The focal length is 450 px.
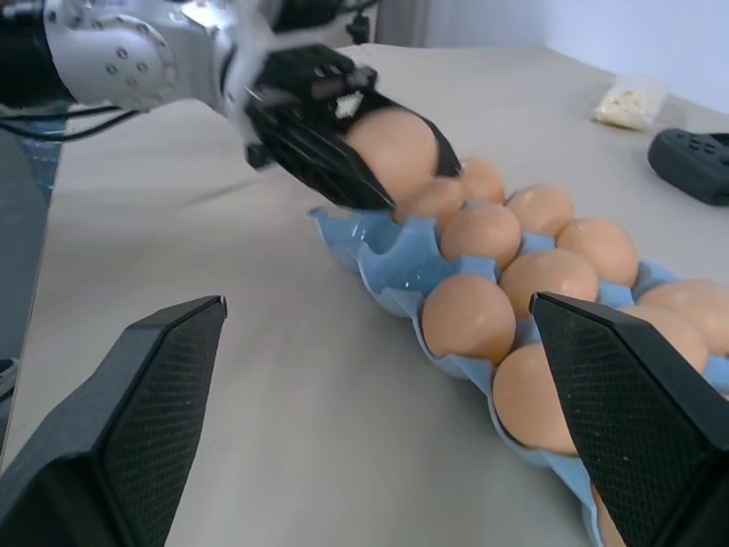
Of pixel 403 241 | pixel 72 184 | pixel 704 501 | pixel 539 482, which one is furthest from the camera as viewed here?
pixel 72 184

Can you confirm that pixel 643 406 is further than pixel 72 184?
No

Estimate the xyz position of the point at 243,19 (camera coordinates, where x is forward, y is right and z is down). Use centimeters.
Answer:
(22.5, -5.8, -12.7)

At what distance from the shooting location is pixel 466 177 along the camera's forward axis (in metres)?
0.286

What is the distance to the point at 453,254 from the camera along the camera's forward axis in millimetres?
238

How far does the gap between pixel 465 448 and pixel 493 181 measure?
172 mm

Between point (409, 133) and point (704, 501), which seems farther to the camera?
point (409, 133)

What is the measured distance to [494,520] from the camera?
16.3cm

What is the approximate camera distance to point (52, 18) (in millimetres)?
231

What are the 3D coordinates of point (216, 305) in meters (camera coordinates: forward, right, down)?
(0.098, -0.031, 0.007)

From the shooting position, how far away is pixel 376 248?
0.262m

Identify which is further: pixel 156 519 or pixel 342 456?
pixel 342 456

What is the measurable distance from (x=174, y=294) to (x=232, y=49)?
0.439 ft

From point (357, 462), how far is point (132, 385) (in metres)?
0.135

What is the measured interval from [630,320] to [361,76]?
7.90 inches

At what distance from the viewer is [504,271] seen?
23.4 cm

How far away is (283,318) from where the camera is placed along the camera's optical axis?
239mm

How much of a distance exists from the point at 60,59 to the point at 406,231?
0.207m

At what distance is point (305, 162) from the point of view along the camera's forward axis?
0.203 meters

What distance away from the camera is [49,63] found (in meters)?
0.239

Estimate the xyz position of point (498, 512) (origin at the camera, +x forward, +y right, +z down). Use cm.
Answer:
(16.6, 5.2, 8.9)

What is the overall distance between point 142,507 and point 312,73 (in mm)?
201

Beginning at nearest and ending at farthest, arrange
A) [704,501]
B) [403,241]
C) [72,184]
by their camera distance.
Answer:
1. [704,501]
2. [403,241]
3. [72,184]
